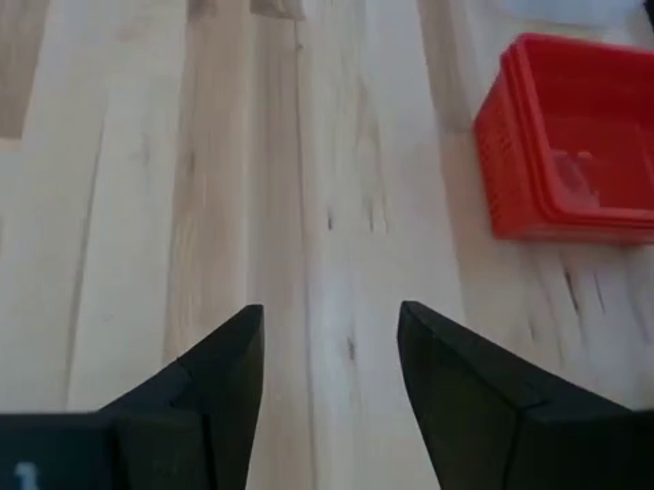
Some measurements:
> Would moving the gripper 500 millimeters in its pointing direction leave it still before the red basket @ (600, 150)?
no
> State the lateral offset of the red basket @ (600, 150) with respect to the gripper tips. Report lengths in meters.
0.212 meters right
